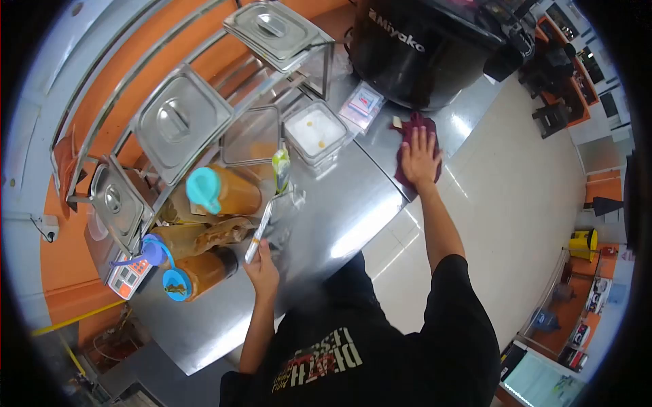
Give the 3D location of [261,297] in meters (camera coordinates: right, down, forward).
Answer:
(-0.123, 0.185, 0.368)

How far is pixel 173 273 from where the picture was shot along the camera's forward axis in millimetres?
270

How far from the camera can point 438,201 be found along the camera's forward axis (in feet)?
1.39

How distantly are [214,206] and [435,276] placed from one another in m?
0.40

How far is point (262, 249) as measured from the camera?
378mm

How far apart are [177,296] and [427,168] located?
0.61 meters

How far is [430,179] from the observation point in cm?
46.1

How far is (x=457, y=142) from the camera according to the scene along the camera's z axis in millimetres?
528

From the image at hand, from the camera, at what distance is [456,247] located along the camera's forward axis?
35.0cm

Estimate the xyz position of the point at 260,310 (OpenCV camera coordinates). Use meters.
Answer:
(-0.127, 0.215, 0.362)

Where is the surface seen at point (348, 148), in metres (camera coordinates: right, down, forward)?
(0.062, -0.139, 0.518)

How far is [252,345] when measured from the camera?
0.33m

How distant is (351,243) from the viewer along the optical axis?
3.409ft

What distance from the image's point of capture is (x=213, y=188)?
283mm
